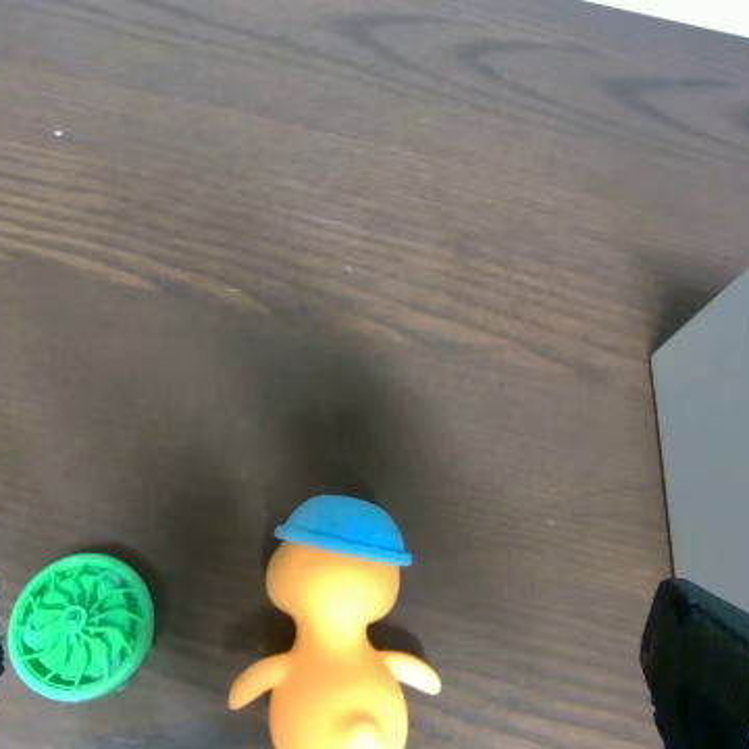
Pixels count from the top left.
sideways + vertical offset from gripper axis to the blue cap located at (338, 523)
Right by 1.0 cm, then down by 8.9 cm.
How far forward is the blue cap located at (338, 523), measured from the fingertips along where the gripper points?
13.4 cm.
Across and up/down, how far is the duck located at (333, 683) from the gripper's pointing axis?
Right by 0.8 cm, then down by 12.4 cm.
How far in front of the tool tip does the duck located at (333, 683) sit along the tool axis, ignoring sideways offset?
9.0 cm.
